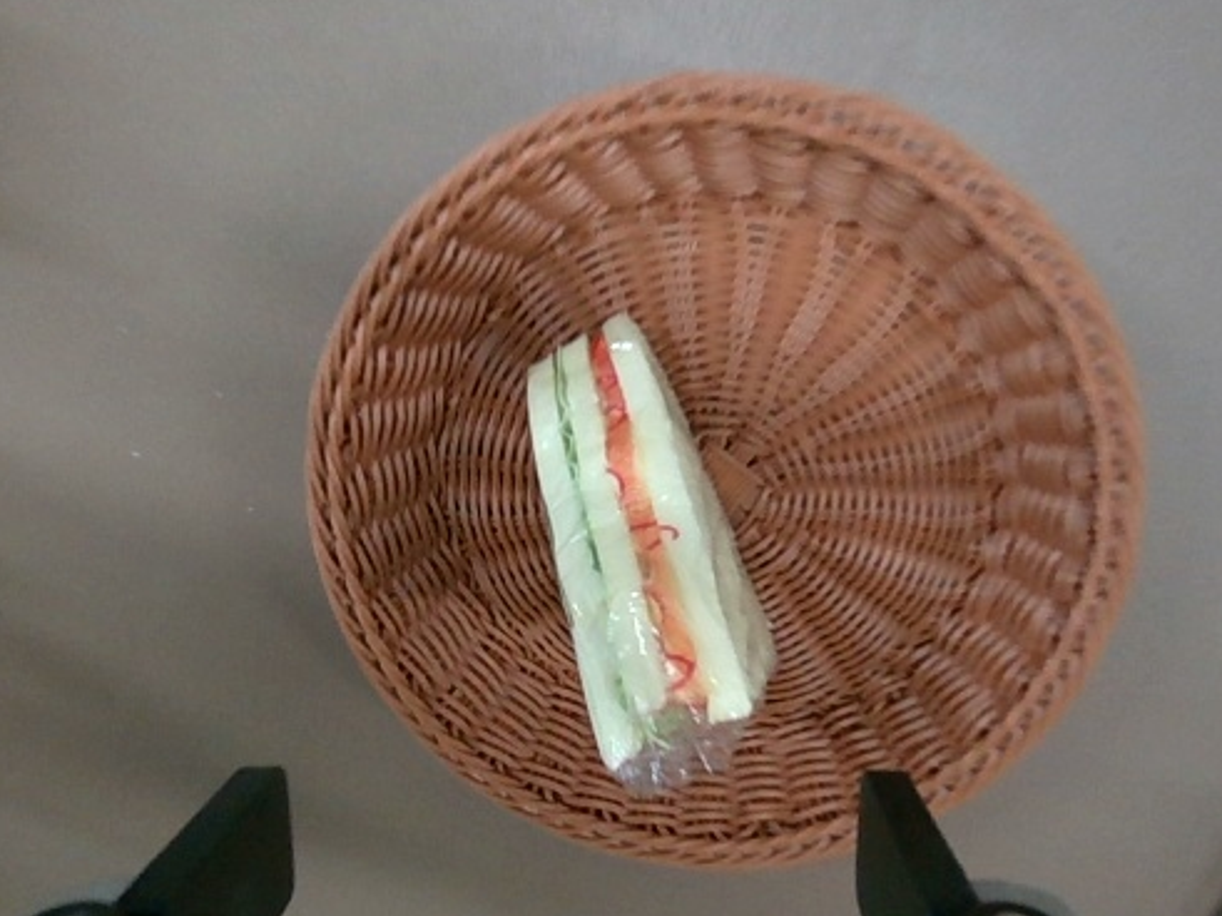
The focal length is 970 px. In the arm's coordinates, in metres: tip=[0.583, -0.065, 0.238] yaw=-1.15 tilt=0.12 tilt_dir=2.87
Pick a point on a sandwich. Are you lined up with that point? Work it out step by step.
Sandwich: at (643, 548)
Where the gripper would land: (649, 514)
Offset right in the image ≈ -0.001 m
Offset up in the image ≈ -0.009 m
Image right, in the arm's axes = (cos(yaw), sin(yaw)) = (cos(-1.15), sin(-1.15)) = (0.408, -0.913)
Image up, in the arm's axes = (-sin(yaw), cos(yaw)) = (0.913, 0.408)
Move = offset right × image right + offset up × image up = -0.001 × (0.408, -0.913) + (-0.009) × (0.913, 0.408) = (-0.009, -0.003) m
New position = tip + move = (0.583, -0.065) + (-0.009, -0.003) = (0.574, -0.068) m
Length of the move = √((-0.009)² + (-0.003)²) = 0.009 m
Lined up (within 0.02 m)? 0.009 < 0.02, so yes
